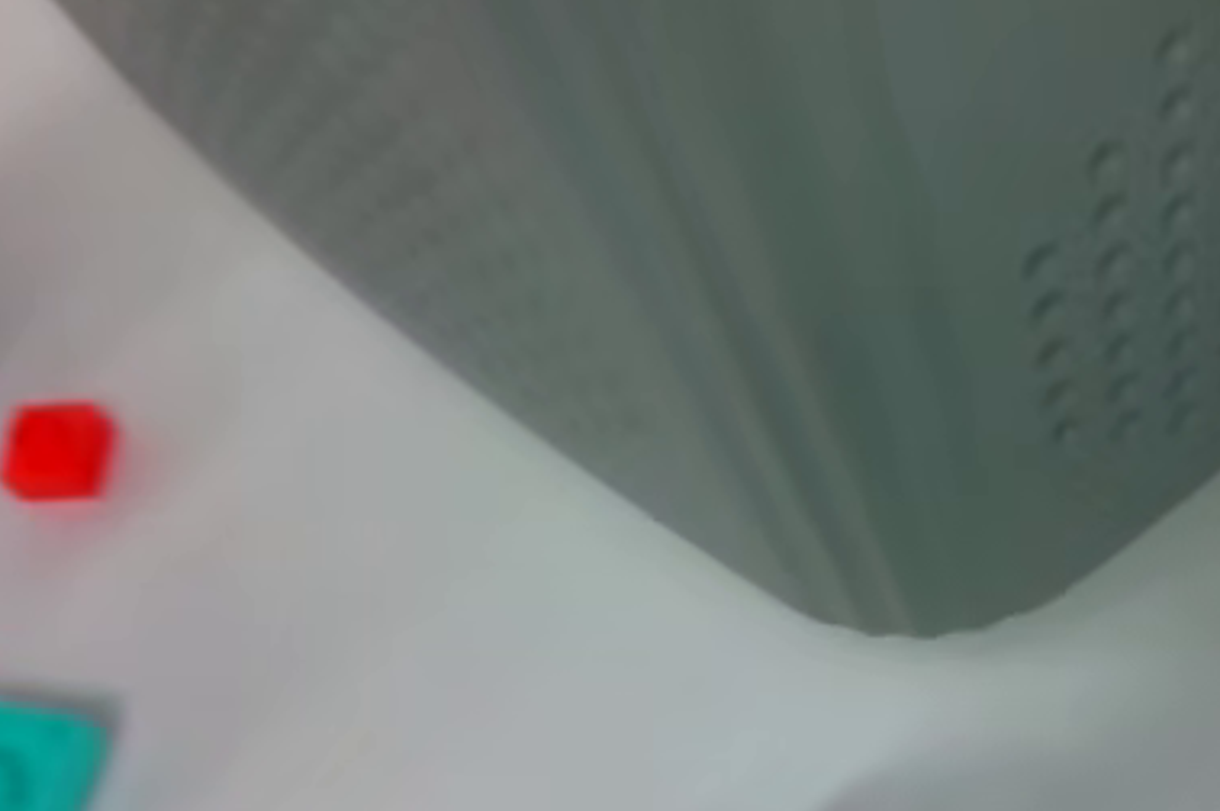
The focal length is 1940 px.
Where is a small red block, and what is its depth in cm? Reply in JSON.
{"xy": [62, 445], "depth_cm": 36.2}
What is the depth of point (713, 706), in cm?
31.9
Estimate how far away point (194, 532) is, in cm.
35.6
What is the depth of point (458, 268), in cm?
26.8
